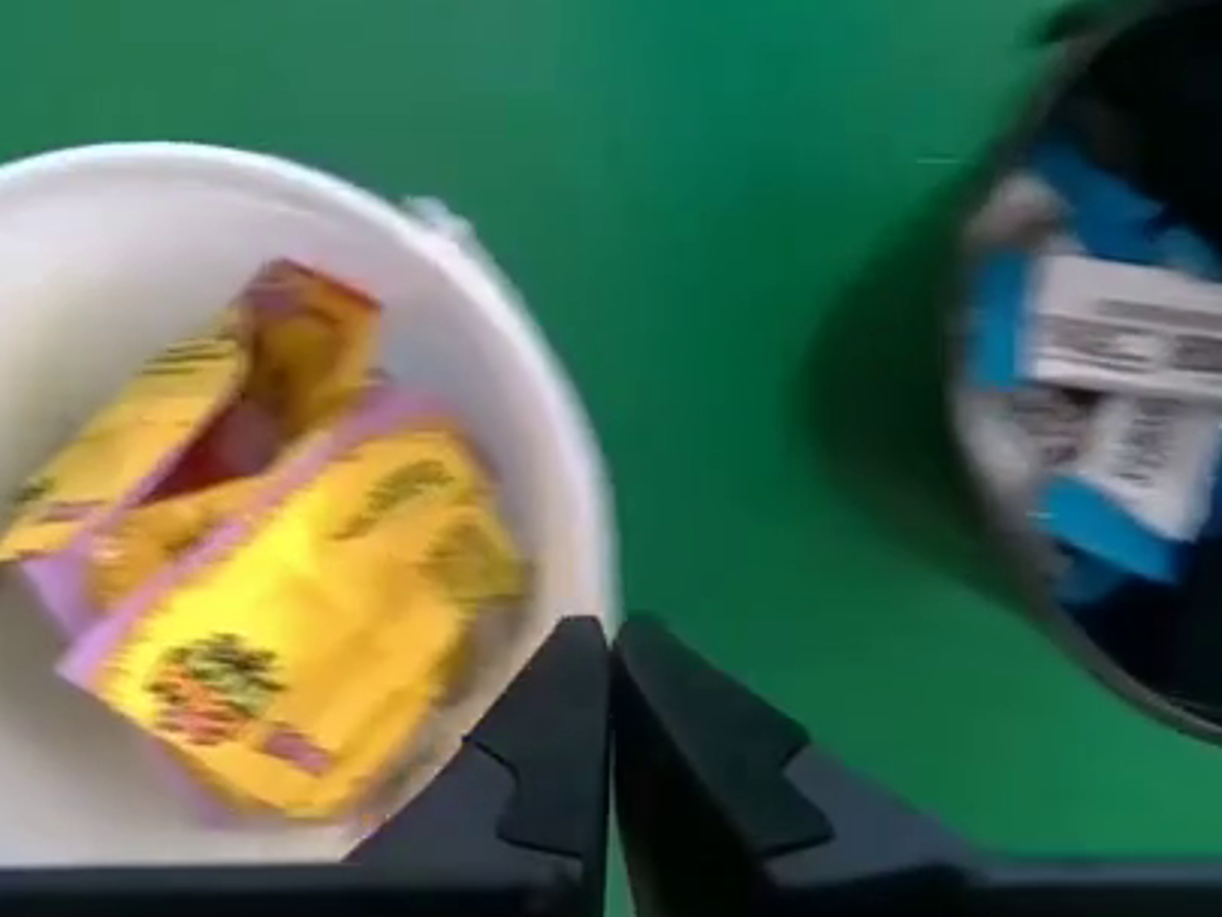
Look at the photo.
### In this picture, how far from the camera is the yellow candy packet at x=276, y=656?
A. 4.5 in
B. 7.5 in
B

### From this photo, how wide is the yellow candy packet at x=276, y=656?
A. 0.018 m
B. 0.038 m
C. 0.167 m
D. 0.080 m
D

